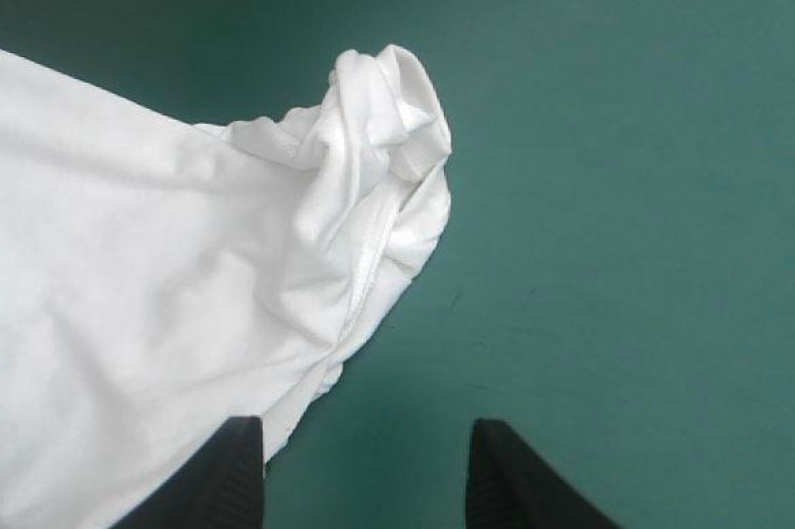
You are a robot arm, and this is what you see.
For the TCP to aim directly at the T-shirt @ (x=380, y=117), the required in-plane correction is 1 cm to the right and 4 cm up.
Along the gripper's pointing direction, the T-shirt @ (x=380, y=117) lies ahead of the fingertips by 23 cm.
